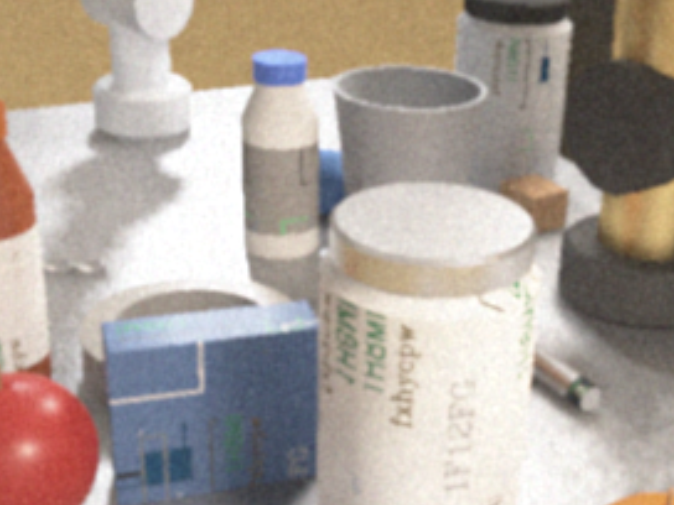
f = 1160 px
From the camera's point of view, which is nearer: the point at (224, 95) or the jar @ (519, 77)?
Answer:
jar @ (519, 77)
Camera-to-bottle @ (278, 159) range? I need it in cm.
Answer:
68.1
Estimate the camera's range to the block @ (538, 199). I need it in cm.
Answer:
74.0
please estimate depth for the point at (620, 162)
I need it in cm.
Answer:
60.5
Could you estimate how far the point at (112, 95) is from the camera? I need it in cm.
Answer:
88.5
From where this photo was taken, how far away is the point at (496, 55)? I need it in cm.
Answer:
75.2
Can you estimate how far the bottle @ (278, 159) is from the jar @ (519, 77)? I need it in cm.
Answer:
17.9
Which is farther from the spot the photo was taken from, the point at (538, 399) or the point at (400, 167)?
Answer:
point at (400, 167)
